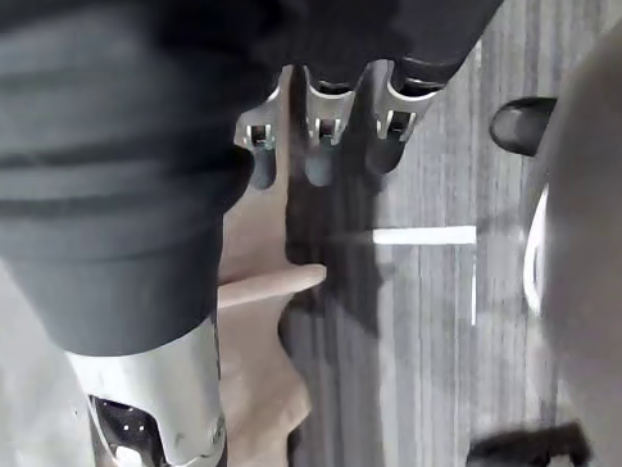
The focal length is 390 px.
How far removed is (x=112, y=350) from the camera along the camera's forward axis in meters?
0.06

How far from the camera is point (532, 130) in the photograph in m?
0.53

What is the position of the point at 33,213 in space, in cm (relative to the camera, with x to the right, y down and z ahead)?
(-4.0, -0.3, 5.3)

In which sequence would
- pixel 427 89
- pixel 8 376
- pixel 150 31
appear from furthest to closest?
pixel 8 376 > pixel 427 89 > pixel 150 31

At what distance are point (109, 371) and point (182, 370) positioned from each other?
0.01 metres

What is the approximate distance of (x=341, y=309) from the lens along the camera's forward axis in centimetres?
68.9

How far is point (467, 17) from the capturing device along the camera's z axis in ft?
0.27

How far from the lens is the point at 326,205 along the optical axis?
0.68 meters

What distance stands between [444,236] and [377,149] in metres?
0.49

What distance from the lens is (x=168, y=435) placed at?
0.239 ft

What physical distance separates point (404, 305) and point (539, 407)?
237 mm

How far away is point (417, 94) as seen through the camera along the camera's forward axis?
13.0 cm

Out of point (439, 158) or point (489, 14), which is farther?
point (439, 158)

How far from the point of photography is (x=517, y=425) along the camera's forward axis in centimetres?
59.7

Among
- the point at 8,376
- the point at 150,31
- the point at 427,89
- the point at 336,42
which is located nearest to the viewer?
the point at 150,31

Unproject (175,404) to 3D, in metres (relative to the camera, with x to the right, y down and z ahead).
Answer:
(-0.027, 0.034, 0.071)

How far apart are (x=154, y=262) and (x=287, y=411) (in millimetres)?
575

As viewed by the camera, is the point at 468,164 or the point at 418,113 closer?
the point at 418,113

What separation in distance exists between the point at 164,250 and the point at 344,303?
2.111 ft

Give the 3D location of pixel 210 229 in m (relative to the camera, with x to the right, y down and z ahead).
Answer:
(-0.017, -0.001, 0.065)

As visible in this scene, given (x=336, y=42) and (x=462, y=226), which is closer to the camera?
(x=336, y=42)

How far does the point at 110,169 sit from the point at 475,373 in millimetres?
673

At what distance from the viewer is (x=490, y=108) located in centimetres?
58.5
